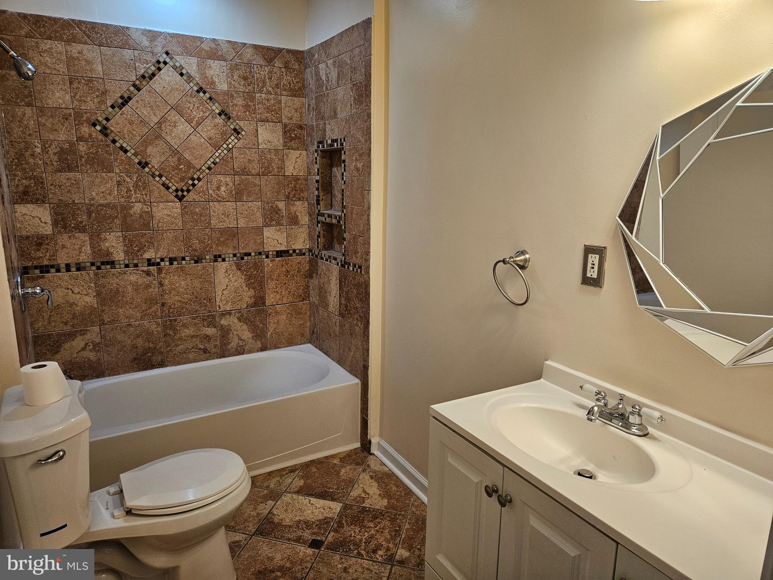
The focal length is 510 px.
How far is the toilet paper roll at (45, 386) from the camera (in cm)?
164.7
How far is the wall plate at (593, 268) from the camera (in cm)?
148.8
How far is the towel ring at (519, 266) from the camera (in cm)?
172.9
